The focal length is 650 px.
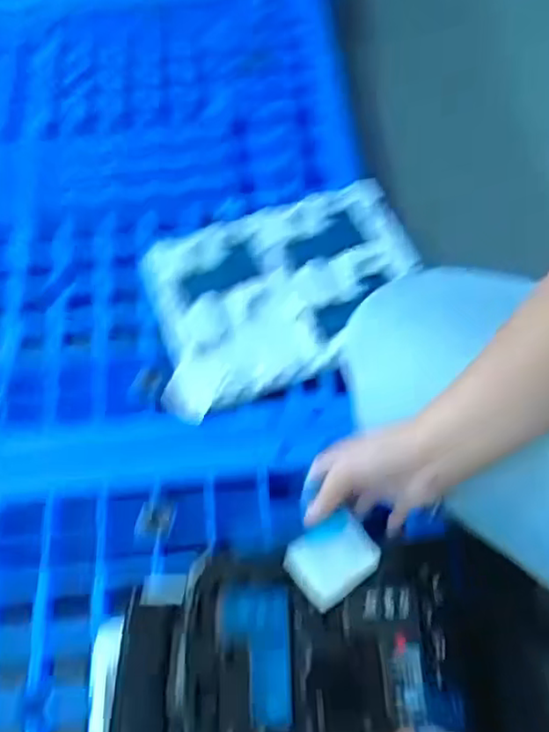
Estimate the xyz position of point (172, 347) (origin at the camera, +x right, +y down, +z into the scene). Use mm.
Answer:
(-110, -19, 694)

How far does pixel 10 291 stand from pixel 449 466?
533 millimetres

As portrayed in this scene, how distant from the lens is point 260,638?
498mm

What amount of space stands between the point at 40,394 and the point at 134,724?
1.102 ft

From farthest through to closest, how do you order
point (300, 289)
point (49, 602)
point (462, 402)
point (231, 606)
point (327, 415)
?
point (300, 289) > point (327, 415) > point (49, 602) > point (231, 606) > point (462, 402)

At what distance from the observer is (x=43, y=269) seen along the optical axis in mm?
752

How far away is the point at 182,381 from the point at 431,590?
0.312 meters

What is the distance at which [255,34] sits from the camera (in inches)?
36.29

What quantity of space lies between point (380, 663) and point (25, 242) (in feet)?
1.990

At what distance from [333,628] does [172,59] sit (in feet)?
2.653

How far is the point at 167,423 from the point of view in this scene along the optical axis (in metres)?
0.649

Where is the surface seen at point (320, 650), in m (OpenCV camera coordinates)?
(0.036, 0.220, 0.501)

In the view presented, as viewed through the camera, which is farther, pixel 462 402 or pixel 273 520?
pixel 273 520

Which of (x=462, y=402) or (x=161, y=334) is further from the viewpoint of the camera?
(x=161, y=334)

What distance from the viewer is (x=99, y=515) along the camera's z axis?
60.8cm

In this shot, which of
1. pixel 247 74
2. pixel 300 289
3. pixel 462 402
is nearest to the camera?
pixel 462 402

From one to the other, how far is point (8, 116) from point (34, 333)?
43.9cm

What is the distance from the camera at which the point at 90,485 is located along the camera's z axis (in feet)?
2.058

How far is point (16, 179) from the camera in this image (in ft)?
2.829

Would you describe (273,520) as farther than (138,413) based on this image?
No

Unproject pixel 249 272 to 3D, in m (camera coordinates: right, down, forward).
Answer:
(-0.028, -0.106, 0.732)

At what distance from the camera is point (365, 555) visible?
1.715 feet

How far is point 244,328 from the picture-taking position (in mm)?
692
